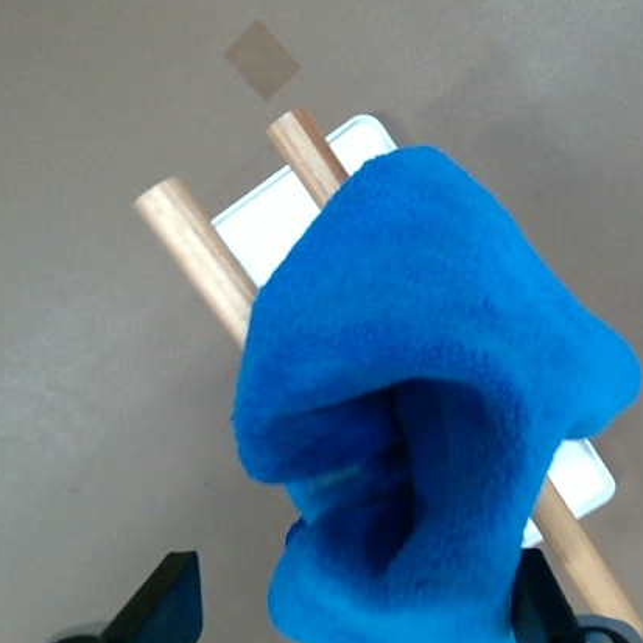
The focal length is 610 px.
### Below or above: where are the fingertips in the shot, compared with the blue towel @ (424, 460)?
below

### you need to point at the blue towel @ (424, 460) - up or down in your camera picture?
up

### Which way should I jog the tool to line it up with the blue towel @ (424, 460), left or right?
right

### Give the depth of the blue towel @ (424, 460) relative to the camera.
147 millimeters

